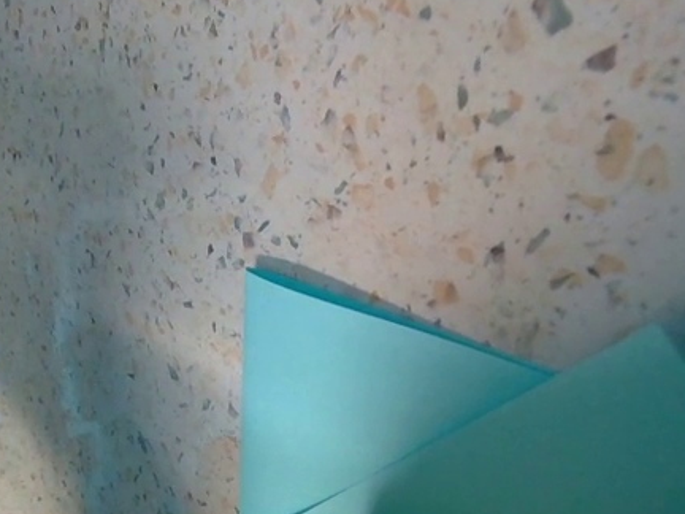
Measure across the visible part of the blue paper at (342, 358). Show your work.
True size ≈ 3.0 cm
Edges: (302, 284), (396, 458)
Size in the image = √((396 − 302)² + (458 − 284)²) = 198 px
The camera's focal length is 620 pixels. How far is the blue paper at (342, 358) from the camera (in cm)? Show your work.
Distance from the camera = focal length × true size ÷ size in the image = 620 × 3.0 ÷ 198 = 9.4 cm
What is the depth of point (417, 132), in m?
0.076
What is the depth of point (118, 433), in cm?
15.6
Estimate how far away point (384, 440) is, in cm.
8.9
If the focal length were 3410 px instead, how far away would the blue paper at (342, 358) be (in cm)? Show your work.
Distance from the camera = focal length × true size ÷ size in the image = 3410 × 3.0 ÷ 198 = 51.7 cm
